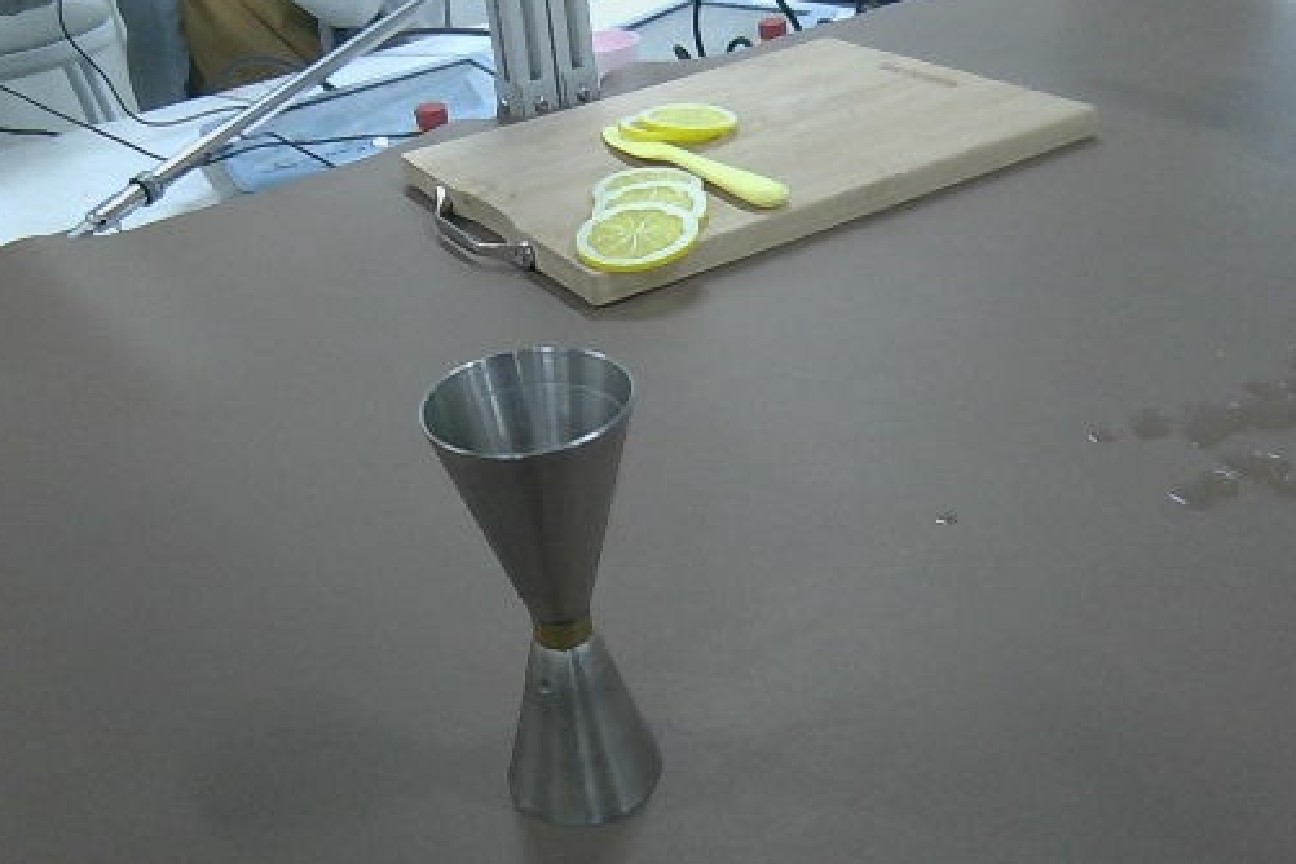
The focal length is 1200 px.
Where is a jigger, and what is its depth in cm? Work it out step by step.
Position in the image: (529, 425)
Edge pixels: (523, 350), (556, 820)
Apparent size = √((556 - 523)² + (820 - 350)²) = 471 px
Physical size ≈ 12.2 cm
Depth = focal length · physical size / apparent size = 1200 · 12.2 / 471 = 31.1 cm
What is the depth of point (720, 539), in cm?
40.5
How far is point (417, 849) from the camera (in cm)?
30.9
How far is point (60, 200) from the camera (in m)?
1.106
